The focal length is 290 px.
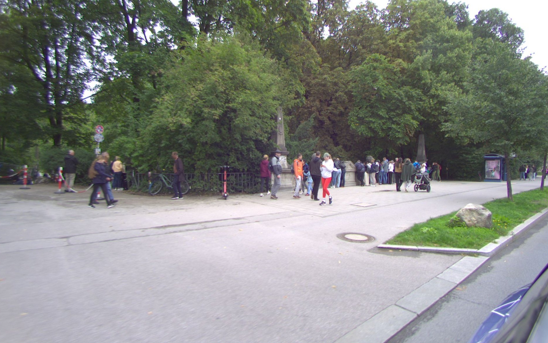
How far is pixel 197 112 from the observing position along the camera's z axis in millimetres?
12168

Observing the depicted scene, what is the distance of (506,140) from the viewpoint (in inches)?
421

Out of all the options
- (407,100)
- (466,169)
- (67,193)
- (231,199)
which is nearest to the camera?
(231,199)

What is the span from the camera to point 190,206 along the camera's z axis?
8.91 meters

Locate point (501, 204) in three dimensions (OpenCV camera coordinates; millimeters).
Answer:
(8191, 1134, 10618)

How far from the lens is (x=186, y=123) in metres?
11.7

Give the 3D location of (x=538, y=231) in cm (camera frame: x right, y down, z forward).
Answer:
(633, 137, 709)

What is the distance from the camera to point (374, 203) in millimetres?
10045

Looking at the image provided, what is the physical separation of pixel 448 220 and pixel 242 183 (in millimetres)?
8363

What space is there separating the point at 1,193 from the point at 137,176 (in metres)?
6.31

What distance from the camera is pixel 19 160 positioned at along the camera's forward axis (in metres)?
31.7

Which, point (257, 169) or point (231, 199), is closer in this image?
point (231, 199)

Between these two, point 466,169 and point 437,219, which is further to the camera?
point 466,169

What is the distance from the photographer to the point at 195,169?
12748mm

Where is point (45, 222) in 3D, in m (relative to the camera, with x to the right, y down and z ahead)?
(-4.99, 1.07, 6.24)

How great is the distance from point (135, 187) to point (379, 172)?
15478 mm

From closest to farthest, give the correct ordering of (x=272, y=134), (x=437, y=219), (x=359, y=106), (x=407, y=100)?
1. (x=437, y=219)
2. (x=272, y=134)
3. (x=407, y=100)
4. (x=359, y=106)

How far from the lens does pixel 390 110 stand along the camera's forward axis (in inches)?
971

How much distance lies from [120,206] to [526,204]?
13867 millimetres

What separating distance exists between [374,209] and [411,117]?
16945 mm

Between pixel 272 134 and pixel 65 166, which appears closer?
pixel 65 166

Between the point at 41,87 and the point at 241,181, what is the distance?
19264 mm

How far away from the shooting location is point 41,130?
20.5 m
